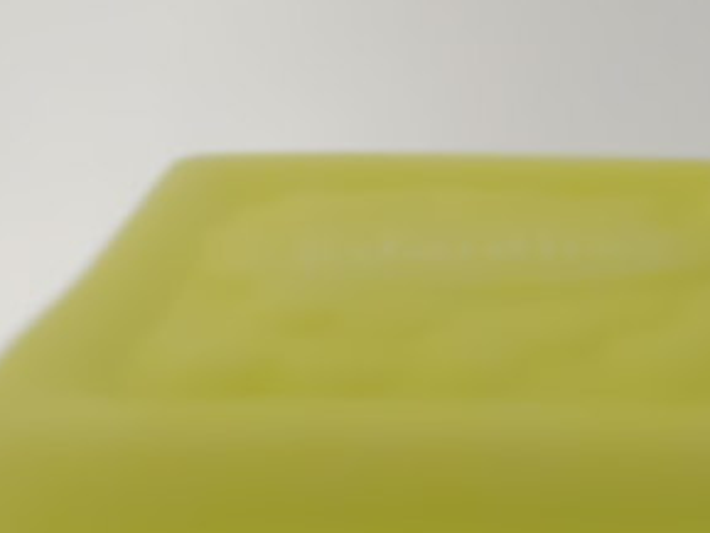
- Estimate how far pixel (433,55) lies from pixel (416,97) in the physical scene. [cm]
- My estimate is 1.1 centimeters.
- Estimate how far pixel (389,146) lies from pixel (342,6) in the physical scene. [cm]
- My estimate is 3.4 centimeters.
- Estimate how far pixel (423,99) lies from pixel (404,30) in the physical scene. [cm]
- My estimate is 1.7 centimeters.
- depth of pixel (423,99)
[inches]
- It's 11.5 inches away.
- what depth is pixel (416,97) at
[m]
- 0.293 meters, roughly.
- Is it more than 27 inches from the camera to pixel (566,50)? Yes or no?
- No
